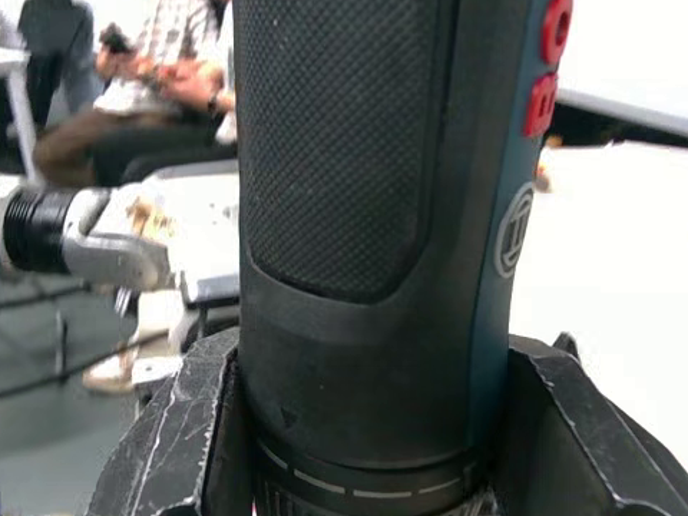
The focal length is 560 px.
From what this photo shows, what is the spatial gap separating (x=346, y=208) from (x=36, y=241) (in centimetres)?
33.2

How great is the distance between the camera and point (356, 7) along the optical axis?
0.054 m

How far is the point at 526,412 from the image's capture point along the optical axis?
0.074 m

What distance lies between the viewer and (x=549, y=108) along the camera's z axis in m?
0.064

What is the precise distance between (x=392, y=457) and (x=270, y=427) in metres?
0.017

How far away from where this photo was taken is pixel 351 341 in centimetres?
6.4

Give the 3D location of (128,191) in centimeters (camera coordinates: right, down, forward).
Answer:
(-13.9, -4.3, 35.8)

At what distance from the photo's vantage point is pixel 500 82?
57 mm

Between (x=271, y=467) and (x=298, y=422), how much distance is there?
0.038ft

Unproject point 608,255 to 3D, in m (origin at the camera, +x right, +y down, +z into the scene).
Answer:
(0.268, -0.002, 0.575)

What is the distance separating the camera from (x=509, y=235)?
0.065m

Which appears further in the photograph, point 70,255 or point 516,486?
point 70,255

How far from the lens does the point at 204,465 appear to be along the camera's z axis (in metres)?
0.059

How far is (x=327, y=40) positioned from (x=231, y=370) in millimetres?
45

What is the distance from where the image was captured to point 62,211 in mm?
335

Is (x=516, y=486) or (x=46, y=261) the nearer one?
(x=516, y=486)

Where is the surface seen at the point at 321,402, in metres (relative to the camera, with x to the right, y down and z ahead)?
(-0.003, 0.018, 0.068)

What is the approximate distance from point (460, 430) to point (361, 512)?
17 millimetres

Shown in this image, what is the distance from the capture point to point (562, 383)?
7.1 cm

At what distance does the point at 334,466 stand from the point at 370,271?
0.027 metres

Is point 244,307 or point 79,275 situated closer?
point 244,307
